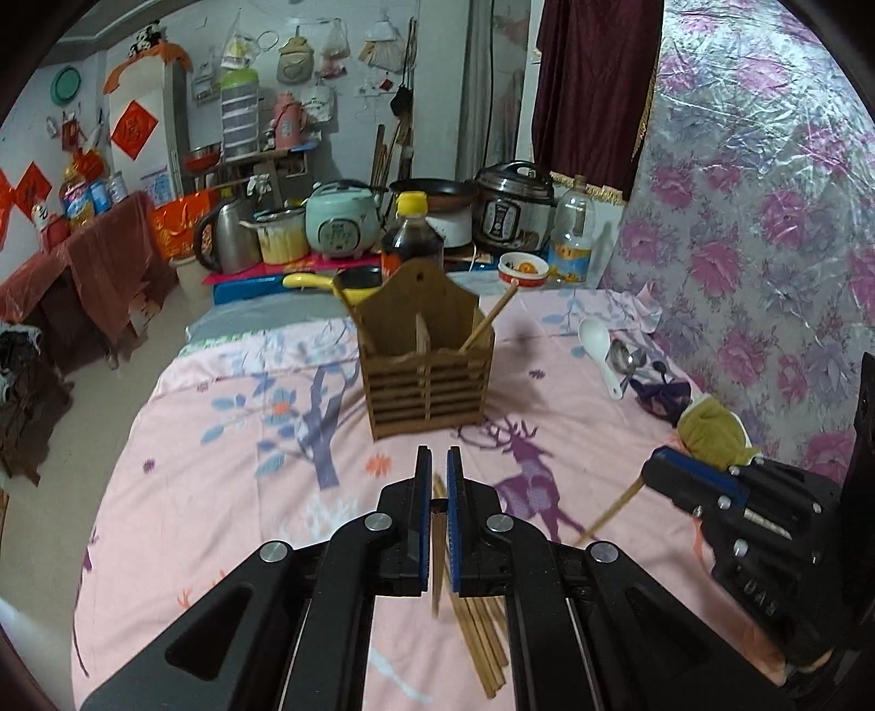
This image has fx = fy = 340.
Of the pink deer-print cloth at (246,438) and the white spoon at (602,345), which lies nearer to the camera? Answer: pink deer-print cloth
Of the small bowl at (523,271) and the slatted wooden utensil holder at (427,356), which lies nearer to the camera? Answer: slatted wooden utensil holder
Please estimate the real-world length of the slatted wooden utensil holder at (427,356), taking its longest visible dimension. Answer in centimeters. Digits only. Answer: 20
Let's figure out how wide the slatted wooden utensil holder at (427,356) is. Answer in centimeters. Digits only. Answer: 15
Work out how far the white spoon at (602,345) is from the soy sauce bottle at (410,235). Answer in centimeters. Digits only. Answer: 40
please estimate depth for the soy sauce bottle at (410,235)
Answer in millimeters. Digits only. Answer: 354
